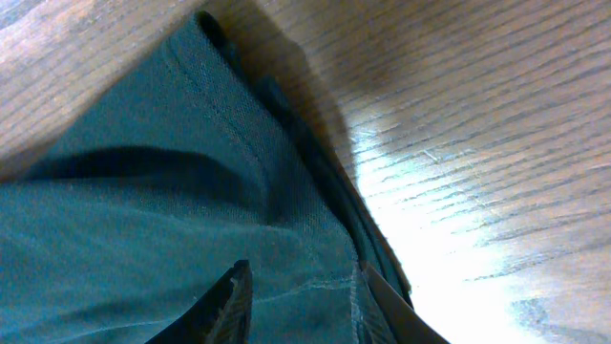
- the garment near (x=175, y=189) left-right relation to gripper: left
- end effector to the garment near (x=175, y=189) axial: 0.05 m
